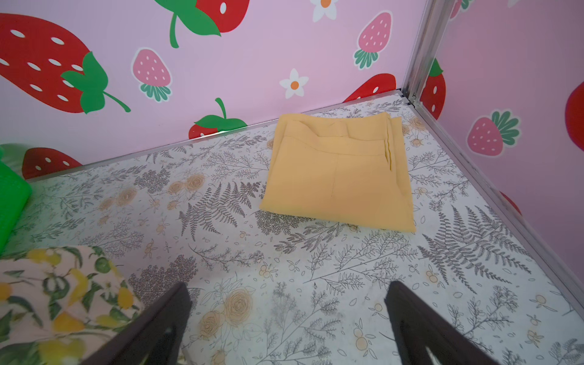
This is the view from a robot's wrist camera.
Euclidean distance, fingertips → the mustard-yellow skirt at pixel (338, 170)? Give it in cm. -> 28.0 centimetres.
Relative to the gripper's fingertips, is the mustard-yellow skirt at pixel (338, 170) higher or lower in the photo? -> Higher.
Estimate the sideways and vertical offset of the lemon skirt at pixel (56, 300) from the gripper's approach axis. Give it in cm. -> Left 16.3 centimetres, down 4.7 centimetres.
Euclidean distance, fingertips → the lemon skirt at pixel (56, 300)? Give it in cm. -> 17.2 centimetres.
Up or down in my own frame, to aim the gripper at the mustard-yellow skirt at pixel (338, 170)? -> Down.
